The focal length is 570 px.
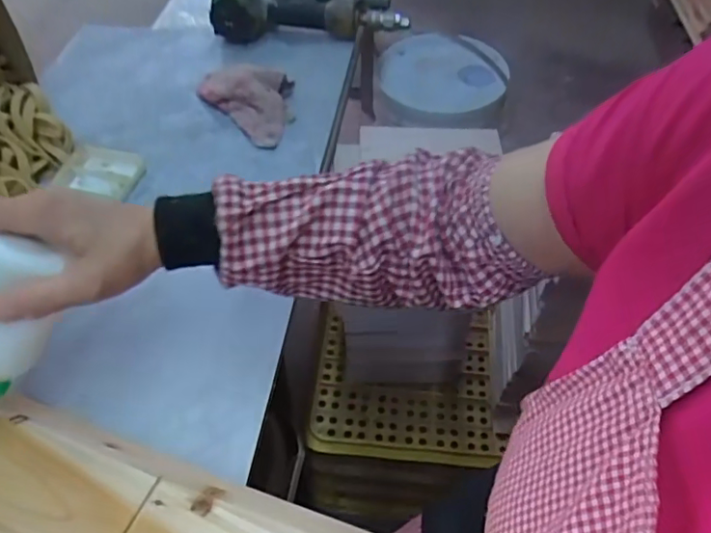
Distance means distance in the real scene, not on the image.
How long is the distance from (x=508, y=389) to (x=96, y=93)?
2.208ft

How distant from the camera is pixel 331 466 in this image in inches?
35.50

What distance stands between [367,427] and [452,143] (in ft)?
1.431

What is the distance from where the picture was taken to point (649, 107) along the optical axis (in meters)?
0.251

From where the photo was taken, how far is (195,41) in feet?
2.710

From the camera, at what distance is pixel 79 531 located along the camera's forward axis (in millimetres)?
365

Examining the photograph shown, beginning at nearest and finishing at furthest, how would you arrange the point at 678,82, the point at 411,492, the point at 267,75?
the point at 678,82 < the point at 267,75 < the point at 411,492

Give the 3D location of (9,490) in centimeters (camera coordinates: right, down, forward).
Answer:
(-23.5, 15.2, 38.2)

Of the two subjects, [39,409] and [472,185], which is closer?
[472,185]

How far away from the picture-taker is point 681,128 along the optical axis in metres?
0.231

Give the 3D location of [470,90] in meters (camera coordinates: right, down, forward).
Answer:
(0.263, -0.402, 1.313)

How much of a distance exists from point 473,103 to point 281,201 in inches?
40.88

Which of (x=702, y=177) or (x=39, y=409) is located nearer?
(x=702, y=177)

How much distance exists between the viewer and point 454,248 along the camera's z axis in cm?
39.1

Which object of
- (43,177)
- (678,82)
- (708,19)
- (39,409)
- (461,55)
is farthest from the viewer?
(708,19)

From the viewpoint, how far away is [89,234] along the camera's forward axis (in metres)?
0.369

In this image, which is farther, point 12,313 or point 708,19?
point 708,19

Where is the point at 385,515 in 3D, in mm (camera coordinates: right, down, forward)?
(54, 453, 1017)

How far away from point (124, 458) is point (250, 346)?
12.9 centimetres

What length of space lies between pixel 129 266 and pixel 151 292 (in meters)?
0.118

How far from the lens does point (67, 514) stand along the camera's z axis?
1.222ft

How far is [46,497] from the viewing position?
380mm

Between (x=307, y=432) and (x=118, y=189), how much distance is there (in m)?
0.447
